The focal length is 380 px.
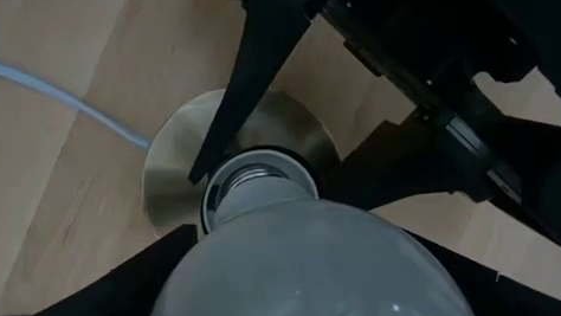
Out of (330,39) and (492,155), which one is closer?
(492,155)

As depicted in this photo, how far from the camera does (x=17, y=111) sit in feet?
0.576

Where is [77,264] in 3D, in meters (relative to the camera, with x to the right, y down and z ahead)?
(-0.101, 0.053, 0.182)

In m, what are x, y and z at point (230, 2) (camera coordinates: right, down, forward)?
(-0.025, -0.077, 0.195)

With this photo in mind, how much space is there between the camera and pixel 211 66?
194 mm

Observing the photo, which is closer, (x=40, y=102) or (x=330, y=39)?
(x=40, y=102)

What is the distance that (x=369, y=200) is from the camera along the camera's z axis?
0.145 m

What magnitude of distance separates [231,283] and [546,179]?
0.110 m

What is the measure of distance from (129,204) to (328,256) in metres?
0.150

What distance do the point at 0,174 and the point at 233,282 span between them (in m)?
0.171

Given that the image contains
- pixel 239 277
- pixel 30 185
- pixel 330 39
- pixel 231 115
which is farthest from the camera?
pixel 330 39

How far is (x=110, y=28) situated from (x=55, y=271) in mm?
122

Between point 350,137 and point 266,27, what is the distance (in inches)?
4.11

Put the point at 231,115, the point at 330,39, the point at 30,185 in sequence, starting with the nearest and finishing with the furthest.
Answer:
the point at 231,115 → the point at 30,185 → the point at 330,39

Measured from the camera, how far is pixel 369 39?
128mm

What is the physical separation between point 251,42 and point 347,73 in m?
0.098

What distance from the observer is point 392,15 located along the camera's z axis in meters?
0.122

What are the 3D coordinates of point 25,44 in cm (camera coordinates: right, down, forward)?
(-12.1, -5.4, 17.6)

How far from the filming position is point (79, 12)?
180mm

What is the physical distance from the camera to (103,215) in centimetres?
18.5

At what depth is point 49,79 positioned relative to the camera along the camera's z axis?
17.8cm

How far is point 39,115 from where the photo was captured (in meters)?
0.178

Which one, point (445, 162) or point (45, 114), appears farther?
point (45, 114)
